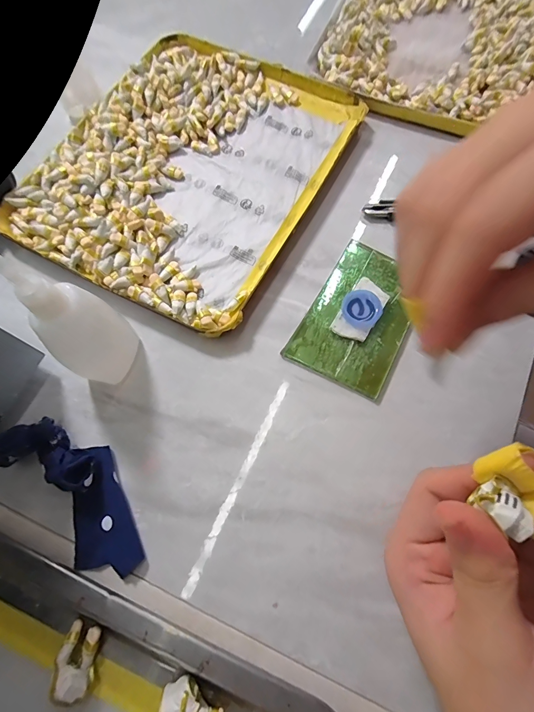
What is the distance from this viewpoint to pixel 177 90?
31.8 cm

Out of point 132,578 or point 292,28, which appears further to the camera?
point 292,28

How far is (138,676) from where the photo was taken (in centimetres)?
16.7

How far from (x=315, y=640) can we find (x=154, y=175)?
33.3 cm

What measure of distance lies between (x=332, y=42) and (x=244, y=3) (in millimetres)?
133

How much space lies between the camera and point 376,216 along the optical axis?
26.7 cm

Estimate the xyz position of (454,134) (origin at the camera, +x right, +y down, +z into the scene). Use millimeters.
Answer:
(158, -183, 295)

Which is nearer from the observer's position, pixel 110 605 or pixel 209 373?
pixel 110 605

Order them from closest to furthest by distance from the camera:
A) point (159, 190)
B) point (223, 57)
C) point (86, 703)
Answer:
1. point (86, 703)
2. point (159, 190)
3. point (223, 57)

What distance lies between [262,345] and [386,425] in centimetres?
9.8

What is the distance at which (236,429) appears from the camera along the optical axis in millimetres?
216

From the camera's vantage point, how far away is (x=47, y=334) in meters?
0.181

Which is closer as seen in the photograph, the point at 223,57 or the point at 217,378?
the point at 217,378

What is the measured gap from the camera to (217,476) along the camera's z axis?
20.5 centimetres

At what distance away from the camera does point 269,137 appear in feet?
0.993

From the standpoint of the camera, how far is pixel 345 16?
0.334 m

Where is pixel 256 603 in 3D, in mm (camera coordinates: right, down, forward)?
(-6, 138, 177)

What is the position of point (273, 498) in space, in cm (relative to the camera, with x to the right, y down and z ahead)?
(0.5, 8.7, 19.8)

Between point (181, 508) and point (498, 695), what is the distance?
163 millimetres

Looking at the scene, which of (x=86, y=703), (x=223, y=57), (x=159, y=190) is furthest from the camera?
(x=223, y=57)

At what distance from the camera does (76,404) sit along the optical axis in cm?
22.8

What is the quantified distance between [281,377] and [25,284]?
0.466 ft

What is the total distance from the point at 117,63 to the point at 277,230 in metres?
0.245
